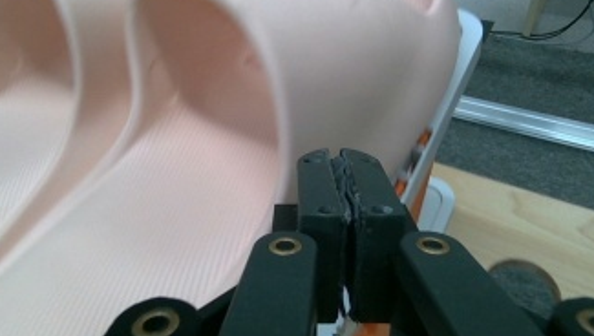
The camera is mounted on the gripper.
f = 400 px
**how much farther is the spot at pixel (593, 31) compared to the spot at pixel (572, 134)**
Around 201 mm deeper.

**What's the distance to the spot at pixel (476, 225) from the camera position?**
I'd say 315 mm.

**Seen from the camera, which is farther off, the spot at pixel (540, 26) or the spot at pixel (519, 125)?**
The spot at pixel (540, 26), I'd say.

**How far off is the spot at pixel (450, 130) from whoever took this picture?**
Approximately 1147 mm.

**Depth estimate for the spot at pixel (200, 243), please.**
Roughly 162 mm from the viewpoint.

